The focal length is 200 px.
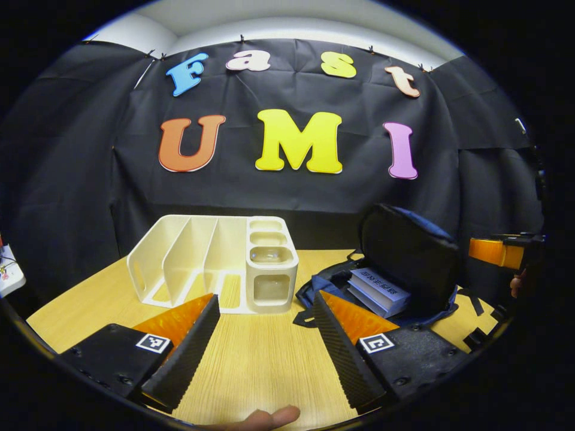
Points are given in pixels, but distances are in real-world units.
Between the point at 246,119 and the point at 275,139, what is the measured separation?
16.6 centimetres

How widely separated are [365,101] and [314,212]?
0.67 metres

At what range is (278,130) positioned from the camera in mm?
712

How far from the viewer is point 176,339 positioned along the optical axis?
0.07m

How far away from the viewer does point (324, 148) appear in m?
0.73

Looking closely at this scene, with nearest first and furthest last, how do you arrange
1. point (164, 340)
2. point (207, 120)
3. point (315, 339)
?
point (164, 340), point (315, 339), point (207, 120)

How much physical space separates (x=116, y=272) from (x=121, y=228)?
420 millimetres

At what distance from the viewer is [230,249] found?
20.10 inches

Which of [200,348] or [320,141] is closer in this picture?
[200,348]

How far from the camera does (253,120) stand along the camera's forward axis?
2.295 feet

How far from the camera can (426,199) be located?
0.72 metres

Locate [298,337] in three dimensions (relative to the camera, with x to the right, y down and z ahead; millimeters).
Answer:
(28, 254, 281)

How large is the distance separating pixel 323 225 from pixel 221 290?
1.632 ft

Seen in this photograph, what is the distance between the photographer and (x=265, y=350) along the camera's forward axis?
24.1 cm

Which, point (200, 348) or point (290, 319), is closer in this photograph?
point (200, 348)

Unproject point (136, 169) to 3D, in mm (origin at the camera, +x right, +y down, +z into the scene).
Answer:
(-656, -238, 621)

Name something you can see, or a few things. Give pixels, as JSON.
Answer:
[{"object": "open schoolbag", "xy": [411, 251]}, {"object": "bookshelf", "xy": [214, 264]}]

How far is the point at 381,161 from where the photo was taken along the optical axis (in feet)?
2.37
